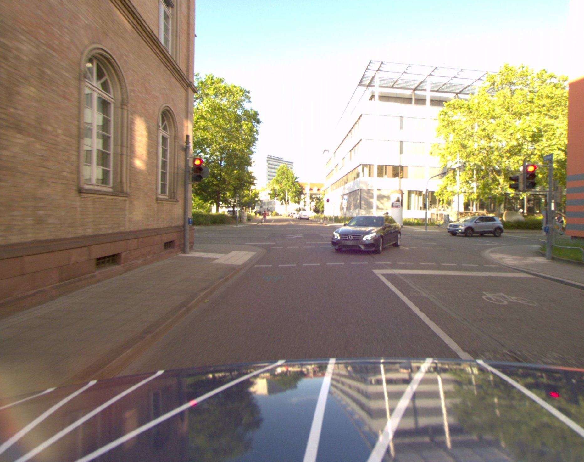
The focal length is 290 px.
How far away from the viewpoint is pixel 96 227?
6.23 meters

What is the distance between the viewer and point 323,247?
1322 centimetres

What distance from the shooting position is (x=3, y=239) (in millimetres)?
4406

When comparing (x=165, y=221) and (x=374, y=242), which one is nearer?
(x=165, y=221)

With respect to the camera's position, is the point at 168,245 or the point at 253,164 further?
the point at 253,164

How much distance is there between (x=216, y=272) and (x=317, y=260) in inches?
137

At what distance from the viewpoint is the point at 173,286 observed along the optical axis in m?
6.50

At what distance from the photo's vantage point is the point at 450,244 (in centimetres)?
1464

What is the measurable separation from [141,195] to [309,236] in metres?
11.9

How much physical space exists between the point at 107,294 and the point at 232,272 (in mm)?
2766

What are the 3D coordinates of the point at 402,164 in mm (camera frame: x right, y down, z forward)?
(17147, -10085, 41236)

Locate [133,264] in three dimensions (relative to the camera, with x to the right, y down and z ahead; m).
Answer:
(-3.63, 0.76, 7.44)

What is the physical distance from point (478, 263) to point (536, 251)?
17.0ft

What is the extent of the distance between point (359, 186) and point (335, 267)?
3559cm

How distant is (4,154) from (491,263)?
12.2 m

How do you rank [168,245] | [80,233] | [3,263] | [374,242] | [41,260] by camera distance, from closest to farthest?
[3,263] < [41,260] < [80,233] < [168,245] < [374,242]

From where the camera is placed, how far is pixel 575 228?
37.0 feet

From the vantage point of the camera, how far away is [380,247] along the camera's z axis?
34.2 ft

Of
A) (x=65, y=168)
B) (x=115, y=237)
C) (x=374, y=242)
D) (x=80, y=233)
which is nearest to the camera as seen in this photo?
(x=65, y=168)

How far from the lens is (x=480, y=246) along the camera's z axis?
13904mm

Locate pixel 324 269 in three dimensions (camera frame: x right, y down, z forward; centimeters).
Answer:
(104, 111, 837)

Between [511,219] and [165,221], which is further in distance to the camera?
[511,219]

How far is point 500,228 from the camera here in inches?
741
